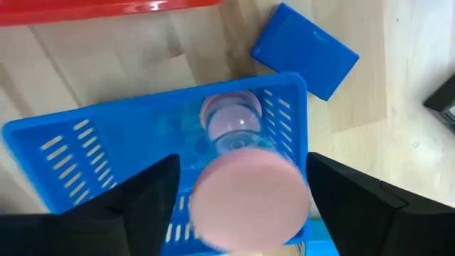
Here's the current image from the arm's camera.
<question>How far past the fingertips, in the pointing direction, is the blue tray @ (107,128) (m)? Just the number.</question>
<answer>0.067</answer>
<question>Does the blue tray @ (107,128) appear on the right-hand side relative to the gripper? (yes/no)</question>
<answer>No</answer>
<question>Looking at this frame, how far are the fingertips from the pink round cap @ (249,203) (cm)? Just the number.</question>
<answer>2.7</answer>
